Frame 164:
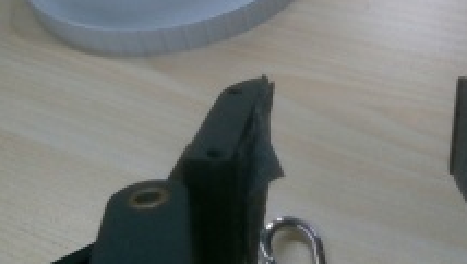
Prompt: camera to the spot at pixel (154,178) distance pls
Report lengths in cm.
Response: Approx. 19.6cm

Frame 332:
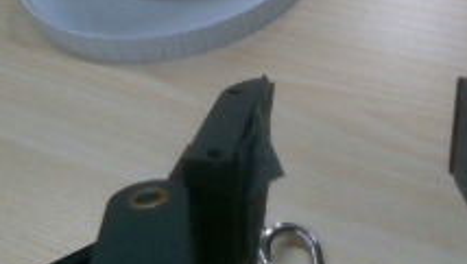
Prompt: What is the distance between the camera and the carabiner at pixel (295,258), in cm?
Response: Approx. 16.6cm

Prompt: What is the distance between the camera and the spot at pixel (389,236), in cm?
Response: Approx. 16.4cm

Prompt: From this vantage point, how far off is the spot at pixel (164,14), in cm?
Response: Approx. 24.3cm

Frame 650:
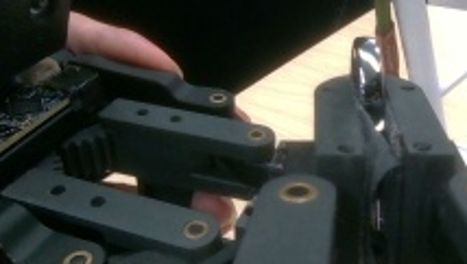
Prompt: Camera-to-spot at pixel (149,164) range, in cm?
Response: Approx. 14.3cm

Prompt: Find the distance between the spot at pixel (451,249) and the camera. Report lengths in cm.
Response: Approx. 6.9cm

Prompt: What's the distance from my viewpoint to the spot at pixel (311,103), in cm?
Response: Approx. 49.2cm

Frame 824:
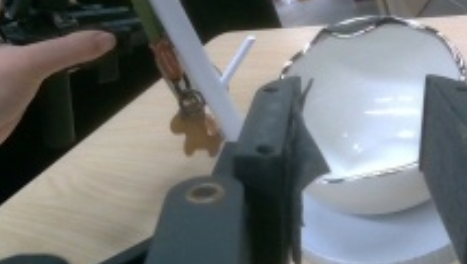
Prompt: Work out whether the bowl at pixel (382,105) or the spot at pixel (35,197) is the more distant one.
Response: The spot at pixel (35,197)

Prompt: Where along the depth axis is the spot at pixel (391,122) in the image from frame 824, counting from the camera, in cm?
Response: Approx. 32.8cm

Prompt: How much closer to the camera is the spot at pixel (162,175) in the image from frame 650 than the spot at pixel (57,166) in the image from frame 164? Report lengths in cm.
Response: 6.4cm

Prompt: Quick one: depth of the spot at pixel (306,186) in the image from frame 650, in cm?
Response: Approx. 7.1cm

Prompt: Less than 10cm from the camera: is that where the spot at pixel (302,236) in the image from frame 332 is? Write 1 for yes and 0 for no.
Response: 0

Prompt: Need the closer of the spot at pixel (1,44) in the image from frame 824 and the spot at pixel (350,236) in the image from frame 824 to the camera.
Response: The spot at pixel (350,236) in the image from frame 824

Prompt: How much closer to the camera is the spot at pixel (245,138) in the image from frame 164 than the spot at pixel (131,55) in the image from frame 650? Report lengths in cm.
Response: 8.1cm

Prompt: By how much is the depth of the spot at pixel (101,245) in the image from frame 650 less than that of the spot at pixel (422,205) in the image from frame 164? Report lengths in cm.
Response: 6.5cm

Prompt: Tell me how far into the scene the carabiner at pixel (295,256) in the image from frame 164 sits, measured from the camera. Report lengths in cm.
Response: Approx. 16.5cm

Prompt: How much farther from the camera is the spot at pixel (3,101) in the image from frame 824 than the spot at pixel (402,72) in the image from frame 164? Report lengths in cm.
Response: 13.6cm

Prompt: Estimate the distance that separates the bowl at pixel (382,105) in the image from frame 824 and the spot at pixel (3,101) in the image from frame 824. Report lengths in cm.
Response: Approx. 25.7cm

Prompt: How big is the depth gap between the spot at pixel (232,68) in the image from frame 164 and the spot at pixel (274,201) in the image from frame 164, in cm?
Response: Approx. 4.7cm

